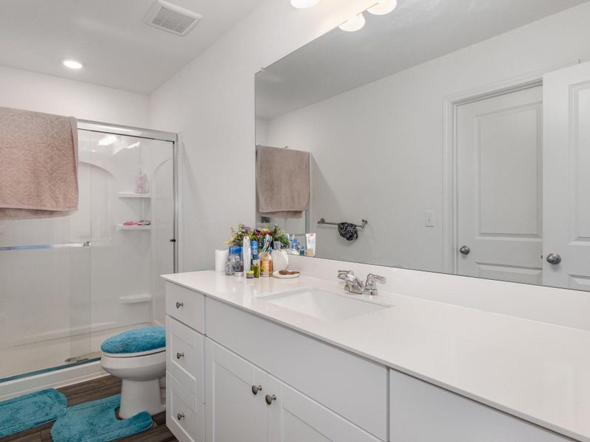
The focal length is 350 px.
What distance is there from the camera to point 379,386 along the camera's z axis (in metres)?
0.80

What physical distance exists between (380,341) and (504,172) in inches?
26.5

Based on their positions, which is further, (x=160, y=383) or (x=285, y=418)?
(x=160, y=383)

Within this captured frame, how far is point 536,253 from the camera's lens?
3.46 ft

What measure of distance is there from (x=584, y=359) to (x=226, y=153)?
2.10 metres

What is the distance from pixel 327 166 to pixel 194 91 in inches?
64.7

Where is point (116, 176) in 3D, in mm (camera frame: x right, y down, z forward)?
(-1396, -348, 2717)

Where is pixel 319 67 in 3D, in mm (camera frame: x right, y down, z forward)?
(121, -759, 1729)

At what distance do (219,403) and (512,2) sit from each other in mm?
1741

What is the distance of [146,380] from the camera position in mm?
2051

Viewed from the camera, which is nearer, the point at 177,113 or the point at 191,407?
the point at 191,407

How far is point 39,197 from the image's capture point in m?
2.28

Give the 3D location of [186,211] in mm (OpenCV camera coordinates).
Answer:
(-905, -77, 2920)

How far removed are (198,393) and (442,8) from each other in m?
1.83

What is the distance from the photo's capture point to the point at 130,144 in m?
2.77

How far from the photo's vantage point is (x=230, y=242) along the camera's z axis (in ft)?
6.46

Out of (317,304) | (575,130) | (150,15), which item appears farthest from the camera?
(150,15)

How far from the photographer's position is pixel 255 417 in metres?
1.19

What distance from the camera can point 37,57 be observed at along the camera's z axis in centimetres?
271

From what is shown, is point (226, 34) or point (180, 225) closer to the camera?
point (226, 34)

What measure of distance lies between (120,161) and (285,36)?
1.64 m

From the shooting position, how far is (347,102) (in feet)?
5.26

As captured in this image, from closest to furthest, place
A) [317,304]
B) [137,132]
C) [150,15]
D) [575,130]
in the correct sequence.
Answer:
[575,130]
[317,304]
[150,15]
[137,132]
